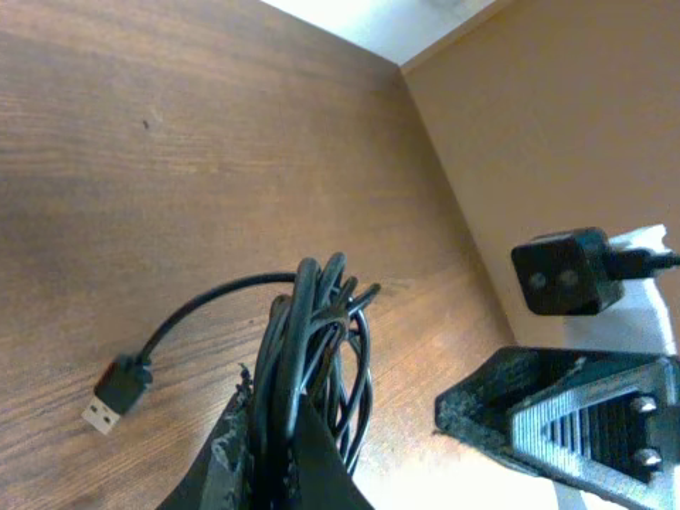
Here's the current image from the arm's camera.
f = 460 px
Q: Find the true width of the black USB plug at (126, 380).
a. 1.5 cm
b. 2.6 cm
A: b. 2.6 cm
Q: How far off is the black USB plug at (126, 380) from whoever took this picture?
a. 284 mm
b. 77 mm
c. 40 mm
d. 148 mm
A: a. 284 mm
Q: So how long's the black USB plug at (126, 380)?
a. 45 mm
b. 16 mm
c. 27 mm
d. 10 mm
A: a. 45 mm
